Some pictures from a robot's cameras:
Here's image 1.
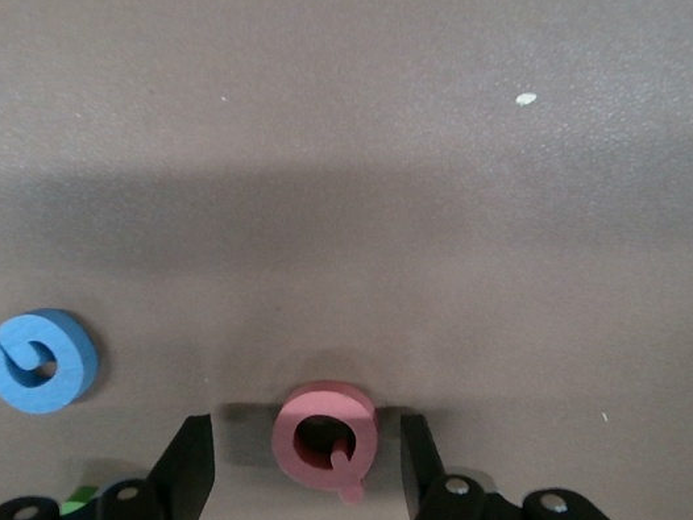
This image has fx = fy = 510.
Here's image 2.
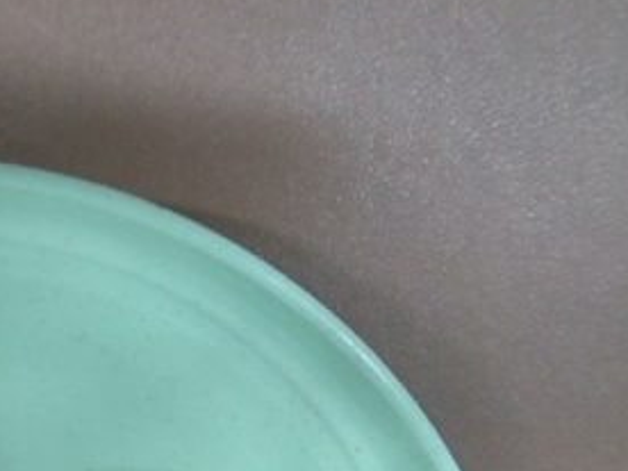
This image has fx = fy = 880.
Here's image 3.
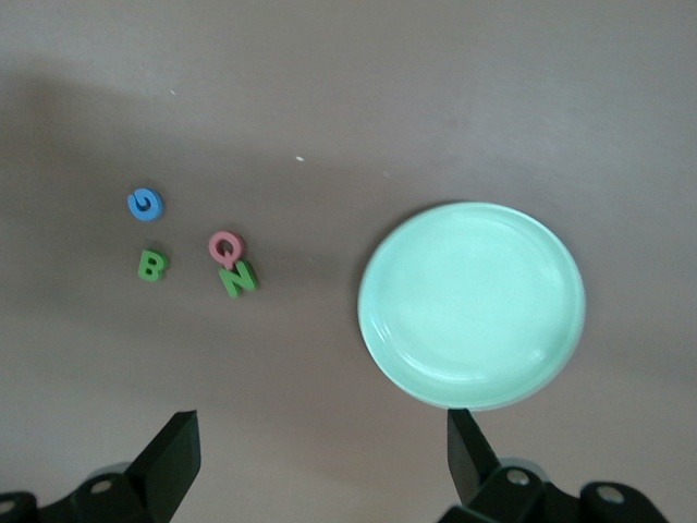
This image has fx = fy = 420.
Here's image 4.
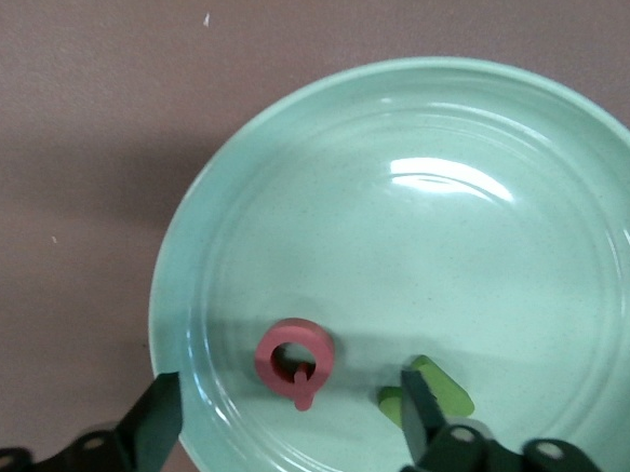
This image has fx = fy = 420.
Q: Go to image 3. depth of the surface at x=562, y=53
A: About 343 mm.
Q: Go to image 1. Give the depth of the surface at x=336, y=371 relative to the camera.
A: About 157 mm.
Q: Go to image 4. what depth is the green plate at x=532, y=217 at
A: About 160 mm.
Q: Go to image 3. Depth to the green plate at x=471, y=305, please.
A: About 400 mm.
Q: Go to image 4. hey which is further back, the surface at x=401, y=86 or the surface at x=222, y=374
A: The surface at x=222, y=374.
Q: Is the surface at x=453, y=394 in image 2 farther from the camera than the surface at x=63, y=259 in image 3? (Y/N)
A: N.
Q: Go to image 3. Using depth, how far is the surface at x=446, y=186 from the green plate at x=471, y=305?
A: About 116 mm.
